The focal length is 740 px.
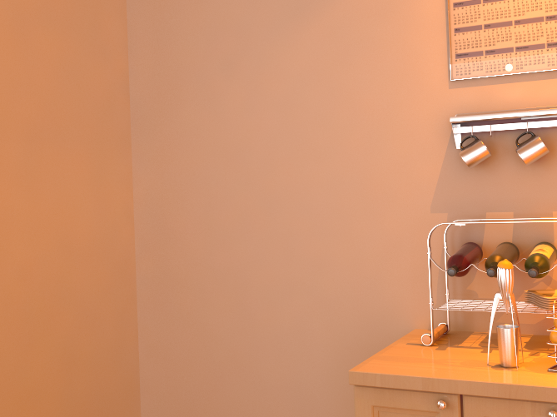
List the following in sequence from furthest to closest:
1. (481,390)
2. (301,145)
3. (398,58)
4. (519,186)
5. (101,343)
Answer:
(101,343), (301,145), (398,58), (519,186), (481,390)

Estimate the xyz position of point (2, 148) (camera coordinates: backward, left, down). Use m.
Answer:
(-2.49, 0.93, -0.20)

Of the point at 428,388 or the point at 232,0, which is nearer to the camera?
the point at 428,388

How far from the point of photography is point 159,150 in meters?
3.04

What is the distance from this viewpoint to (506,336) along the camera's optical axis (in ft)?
6.45

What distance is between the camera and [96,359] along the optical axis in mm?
2886

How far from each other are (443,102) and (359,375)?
39.5 inches

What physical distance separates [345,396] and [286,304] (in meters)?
0.39

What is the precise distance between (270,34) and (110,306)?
1.24 m

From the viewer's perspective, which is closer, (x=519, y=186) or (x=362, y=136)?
(x=519, y=186)

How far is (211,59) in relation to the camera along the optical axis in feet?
9.53

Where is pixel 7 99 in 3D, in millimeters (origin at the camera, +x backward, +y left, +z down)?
(-2516, 922, -372)

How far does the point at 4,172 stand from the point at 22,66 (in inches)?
15.1

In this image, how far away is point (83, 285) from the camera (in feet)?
9.29

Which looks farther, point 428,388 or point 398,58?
point 398,58

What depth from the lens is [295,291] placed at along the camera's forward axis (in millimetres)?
2773

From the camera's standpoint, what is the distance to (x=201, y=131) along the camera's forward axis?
2.94 meters

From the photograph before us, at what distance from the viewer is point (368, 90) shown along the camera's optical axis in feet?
8.57

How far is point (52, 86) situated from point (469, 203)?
155 centimetres

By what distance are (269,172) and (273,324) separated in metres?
0.58

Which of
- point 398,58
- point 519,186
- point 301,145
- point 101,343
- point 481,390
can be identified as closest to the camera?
point 481,390

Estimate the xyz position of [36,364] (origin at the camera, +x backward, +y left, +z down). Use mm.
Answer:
(-2614, 847, 546)

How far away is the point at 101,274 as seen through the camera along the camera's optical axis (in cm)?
292
